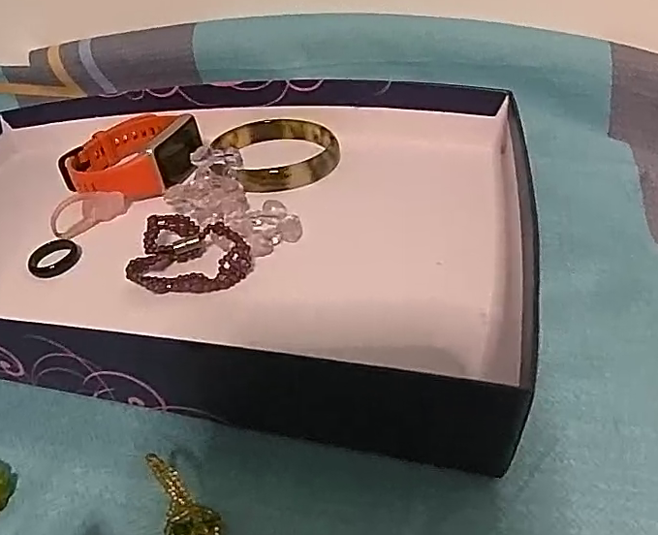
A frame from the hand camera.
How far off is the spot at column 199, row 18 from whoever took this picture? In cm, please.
The camera is 37.7cm from the spot at column 199, row 18.
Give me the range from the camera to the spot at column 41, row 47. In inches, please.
I'd say 16.2in.
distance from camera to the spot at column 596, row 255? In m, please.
0.213m from the camera.
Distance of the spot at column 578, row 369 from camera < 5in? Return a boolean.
false
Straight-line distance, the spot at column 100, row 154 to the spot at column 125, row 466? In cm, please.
roughly 19.7cm
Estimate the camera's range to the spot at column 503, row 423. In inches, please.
5.0in or so.
